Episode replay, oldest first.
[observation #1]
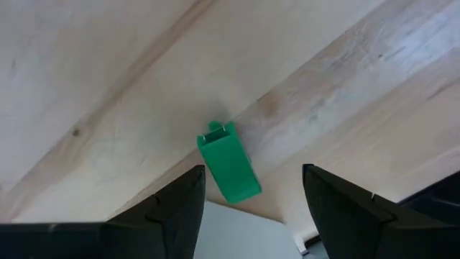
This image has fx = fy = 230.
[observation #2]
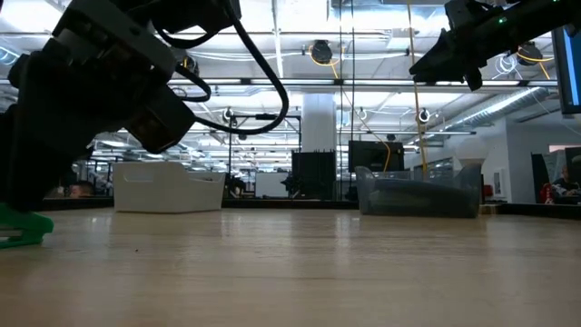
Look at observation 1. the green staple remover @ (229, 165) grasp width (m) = 0.02
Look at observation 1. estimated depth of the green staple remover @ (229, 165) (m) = 0.11
